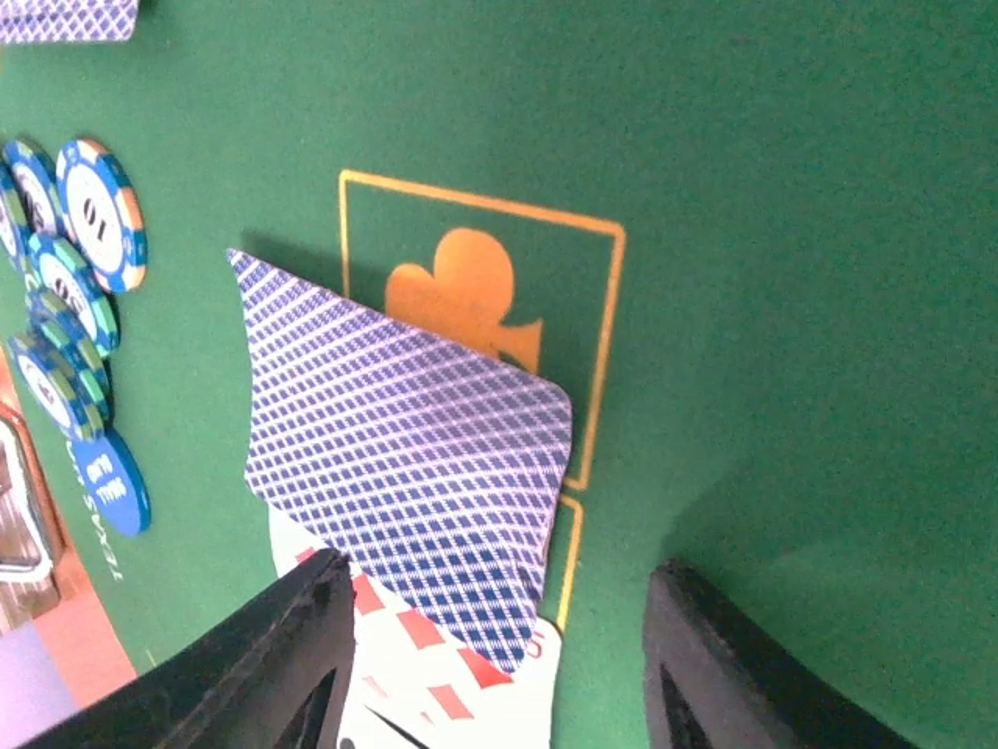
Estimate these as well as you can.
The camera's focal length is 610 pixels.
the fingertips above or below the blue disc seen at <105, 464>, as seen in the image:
below
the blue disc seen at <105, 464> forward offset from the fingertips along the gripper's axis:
0.105 m
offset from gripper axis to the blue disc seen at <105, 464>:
left: 0.144 m and down: 0.057 m
